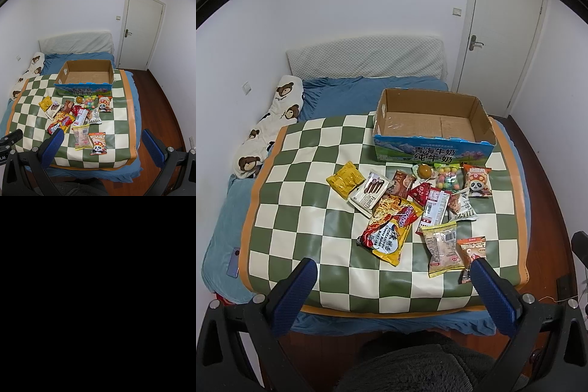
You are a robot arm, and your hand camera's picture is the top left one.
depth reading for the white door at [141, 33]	144.2 cm.
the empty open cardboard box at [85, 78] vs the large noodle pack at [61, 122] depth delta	19.6 cm.
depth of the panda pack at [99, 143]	41.1 cm.
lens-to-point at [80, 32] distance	143.0 cm.
